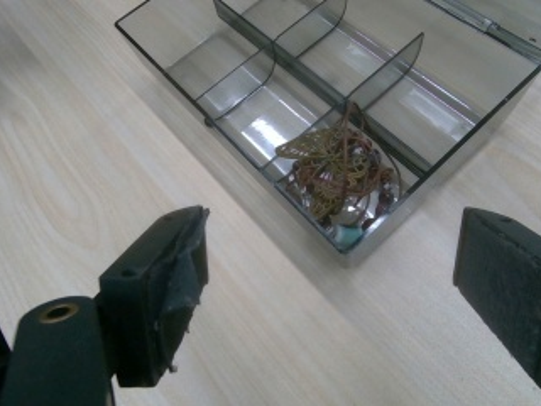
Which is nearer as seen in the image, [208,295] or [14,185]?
[208,295]

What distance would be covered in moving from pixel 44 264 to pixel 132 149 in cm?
8.0

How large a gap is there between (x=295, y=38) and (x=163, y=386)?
0.201m

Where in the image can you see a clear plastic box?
(337,109)

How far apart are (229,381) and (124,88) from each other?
19.3 centimetres

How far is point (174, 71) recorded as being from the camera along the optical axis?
0.248 m

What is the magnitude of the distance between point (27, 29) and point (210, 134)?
0.188 m

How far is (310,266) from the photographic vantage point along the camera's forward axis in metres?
0.182

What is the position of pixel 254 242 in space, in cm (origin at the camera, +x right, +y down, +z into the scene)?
(-0.8, 2.1, 19.3)

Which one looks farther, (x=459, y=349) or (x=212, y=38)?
(x=212, y=38)

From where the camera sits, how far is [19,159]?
245 mm

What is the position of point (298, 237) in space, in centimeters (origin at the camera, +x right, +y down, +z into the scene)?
(1.5, 1.8, 18.9)

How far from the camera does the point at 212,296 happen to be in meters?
0.186

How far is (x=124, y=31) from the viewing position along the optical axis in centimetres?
20.4

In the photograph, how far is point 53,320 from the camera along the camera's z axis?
0.065 meters

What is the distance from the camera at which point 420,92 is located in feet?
0.676

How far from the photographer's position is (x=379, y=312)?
0.168 m

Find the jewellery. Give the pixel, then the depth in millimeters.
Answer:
[337,173], 160 millimeters
